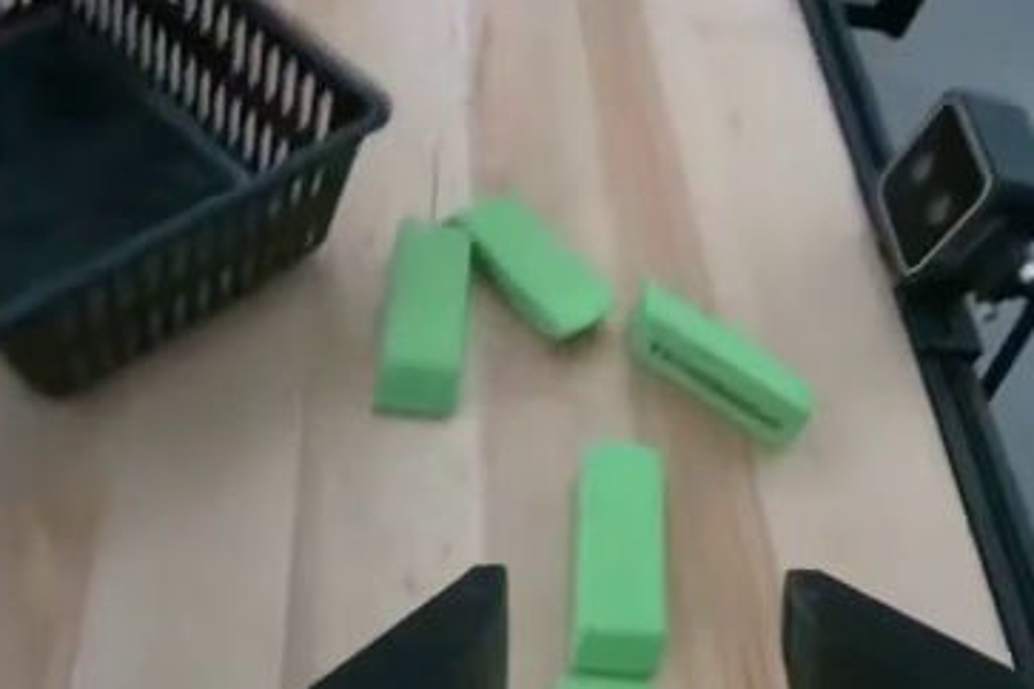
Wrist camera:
### Suppose another picture is butted against this photo's right edge. Is the black basket seen at [78, 126] nearer that shared border than the opposite edge?
no

### If the green Ticonderoga eraser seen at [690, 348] were knocked straight sideways toward the closer of the photo's left and right edges, which edge would it head for, right or left?
right

